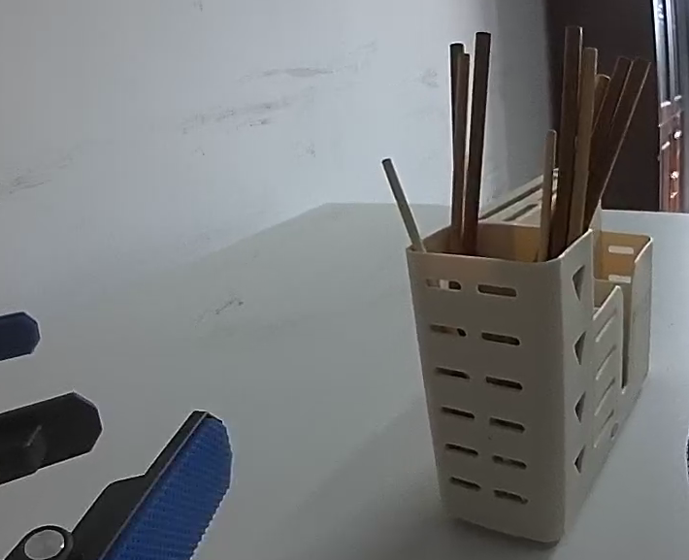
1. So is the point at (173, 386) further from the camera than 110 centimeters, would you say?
no
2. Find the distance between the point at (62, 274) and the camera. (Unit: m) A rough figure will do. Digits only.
0.85
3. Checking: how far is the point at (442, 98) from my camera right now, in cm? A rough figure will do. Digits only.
160
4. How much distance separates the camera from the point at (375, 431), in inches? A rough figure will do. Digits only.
17
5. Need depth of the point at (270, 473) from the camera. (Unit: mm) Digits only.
404
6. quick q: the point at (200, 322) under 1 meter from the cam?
yes
